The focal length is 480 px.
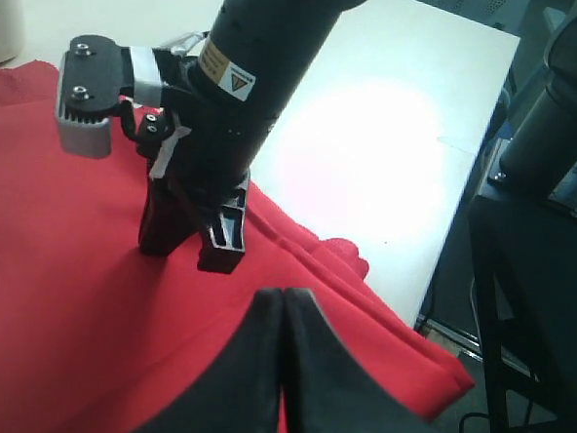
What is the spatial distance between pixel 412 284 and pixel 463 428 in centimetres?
77.3

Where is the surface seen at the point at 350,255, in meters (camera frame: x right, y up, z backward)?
(0.047, -0.030, -0.369)

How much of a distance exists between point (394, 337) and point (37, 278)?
0.231 m

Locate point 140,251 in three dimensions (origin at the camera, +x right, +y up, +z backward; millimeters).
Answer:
(-102, -24, -333)

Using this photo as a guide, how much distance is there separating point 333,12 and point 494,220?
30.0 cm

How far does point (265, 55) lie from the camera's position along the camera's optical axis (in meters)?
0.195

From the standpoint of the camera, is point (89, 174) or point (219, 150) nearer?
point (219, 150)

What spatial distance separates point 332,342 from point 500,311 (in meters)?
0.411

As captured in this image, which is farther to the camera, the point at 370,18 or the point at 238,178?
the point at 370,18

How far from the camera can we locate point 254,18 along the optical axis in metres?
0.188

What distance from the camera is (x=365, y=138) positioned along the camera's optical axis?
491 millimetres

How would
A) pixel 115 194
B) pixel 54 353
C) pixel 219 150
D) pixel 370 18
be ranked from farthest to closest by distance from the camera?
pixel 370 18
pixel 115 194
pixel 54 353
pixel 219 150

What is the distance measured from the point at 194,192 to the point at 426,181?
10.94 inches

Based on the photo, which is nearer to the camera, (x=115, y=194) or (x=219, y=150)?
(x=219, y=150)

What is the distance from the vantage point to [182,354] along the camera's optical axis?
0.966 feet

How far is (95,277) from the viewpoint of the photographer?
0.317m

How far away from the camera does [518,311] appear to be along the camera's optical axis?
41.7 centimetres

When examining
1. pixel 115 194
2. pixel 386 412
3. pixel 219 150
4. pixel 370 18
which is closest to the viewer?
pixel 386 412

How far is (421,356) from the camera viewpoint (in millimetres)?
304

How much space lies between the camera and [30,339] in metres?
0.284

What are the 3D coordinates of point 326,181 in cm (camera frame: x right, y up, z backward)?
(3.4, 3.1, -43.3)

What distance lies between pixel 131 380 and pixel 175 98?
165 mm

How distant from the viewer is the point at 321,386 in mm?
76
